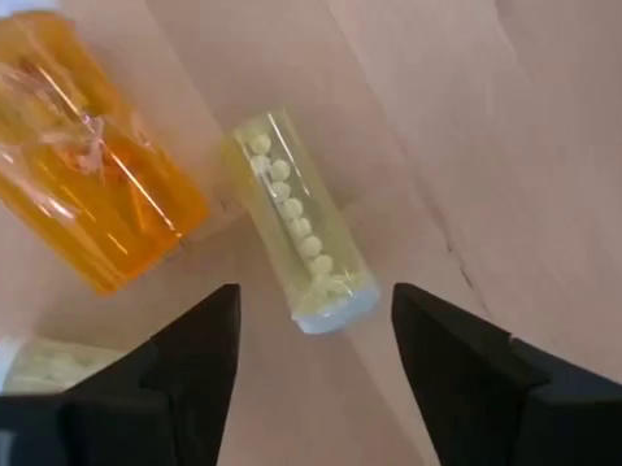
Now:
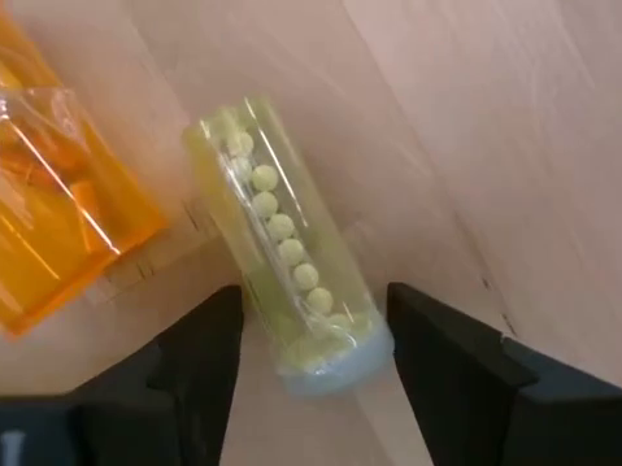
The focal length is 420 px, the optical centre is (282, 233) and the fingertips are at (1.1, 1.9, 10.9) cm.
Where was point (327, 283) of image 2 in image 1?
[329, 251]
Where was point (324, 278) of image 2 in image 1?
[326, 247]
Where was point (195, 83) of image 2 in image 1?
[215, 82]
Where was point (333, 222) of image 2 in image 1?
[333, 203]
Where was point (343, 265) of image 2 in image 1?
[341, 236]
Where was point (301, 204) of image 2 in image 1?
[309, 189]
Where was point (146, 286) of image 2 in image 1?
[186, 255]
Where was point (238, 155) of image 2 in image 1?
[259, 152]
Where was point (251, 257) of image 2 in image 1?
[274, 230]
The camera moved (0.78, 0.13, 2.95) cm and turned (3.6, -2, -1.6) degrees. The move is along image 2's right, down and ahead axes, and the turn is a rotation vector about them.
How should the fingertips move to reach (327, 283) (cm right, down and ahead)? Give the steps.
Same point in image 1: (329, 251)
Lens distortion: small
Corrected for the turn = (329, 251) rotated by (-3.6, 2, 1.6) degrees = (343, 279)
Parallax in x = 343 - 327 = 16 px
Pixels from centre = 343 - 282 = 61 px
Depth = (focal length · move right - pixels from centre · move ahead) / parallax = (420 · 0.78 - 61 · 2.95) / 16 = (327.6 - 179.95) / 16 = 147.65 / 16 = 9.2 cm
Right of the camera = (x - centre x) · depth / focal length = (327 - 282) · 9.2 / 420 = 1.0 cm
Down from the camera = (y - centre y) · depth / focal length = (283 - 233) · 9.2 / 420 = 1.1 cm
From the fingertips = (right, down, depth) - fingertips = (1.0, 1.1, 9.2) - (1.1, 1.9, 10.9) = (-0.1, -0.8, -1.7) cm
If I closed now, would that point be between the fingertips? maybe
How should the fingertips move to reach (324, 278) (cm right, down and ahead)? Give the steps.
Same point in image 1: (326, 247)
Lens distortion: small
Corrected for the turn = (326, 247) rotated by (-3.6, 2, 1.6) degrees = (340, 275)
Parallax in x = 340 - 324 = 16 px
Pixels from centre = 340 - 282 = 58 px
Depth = (focal length · move right - pixels from centre · move ahead) / parallax = (420 · 0.78 - 58 · 2.95) / 16 = (327.6 - 171.1) / 16 = 156.5 / 16 = 9.8 cm
Right of the camera = (x - centre x) · depth / focal length = (324 - 282) · 9.8 / 420 = 1.0 cm
Down from the camera = (y - centre y) · depth / focal length = (278 - 233) · 9.8 / 420 = 1.1 cm
From the fingertips = (right, down, depth) - fingertips = (1.0, 1.1, 9.8) - (1.1, 1.9, 10.9) = (-0.1, -0.8, -1.1) cm
If I closed now, would that point be between the fingertips? maybe
